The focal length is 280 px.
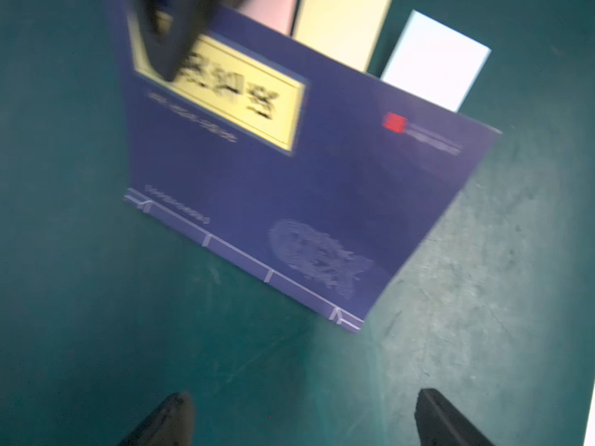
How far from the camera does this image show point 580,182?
6.80 inches

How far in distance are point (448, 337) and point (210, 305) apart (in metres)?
0.161

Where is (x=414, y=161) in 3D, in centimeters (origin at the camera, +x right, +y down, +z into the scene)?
(4.5, -2.2, 10.6)

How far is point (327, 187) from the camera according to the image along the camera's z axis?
0.429ft

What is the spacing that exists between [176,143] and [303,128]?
81 mm

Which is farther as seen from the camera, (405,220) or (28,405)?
(28,405)

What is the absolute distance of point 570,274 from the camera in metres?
0.169

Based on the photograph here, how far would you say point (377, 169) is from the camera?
114 mm

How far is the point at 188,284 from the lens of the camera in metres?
0.197

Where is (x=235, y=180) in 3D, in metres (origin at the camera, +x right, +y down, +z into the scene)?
(-0.034, -0.022, 0.155)

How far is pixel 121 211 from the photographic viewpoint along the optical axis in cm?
20.7

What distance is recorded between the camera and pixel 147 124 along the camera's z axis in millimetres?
159

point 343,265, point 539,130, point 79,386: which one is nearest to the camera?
point 343,265

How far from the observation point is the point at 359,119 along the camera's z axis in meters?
0.106

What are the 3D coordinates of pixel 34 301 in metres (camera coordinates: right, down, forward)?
(-0.195, 0.055, 0.210)

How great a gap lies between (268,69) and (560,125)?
19.6cm

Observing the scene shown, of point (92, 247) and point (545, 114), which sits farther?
point (92, 247)

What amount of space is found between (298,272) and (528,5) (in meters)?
0.231

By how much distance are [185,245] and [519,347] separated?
0.232 m

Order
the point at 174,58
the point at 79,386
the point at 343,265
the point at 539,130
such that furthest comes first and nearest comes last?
the point at 79,386, the point at 539,130, the point at 343,265, the point at 174,58

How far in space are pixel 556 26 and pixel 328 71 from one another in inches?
7.69

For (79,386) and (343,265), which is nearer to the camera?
(343,265)

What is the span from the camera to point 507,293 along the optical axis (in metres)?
0.173
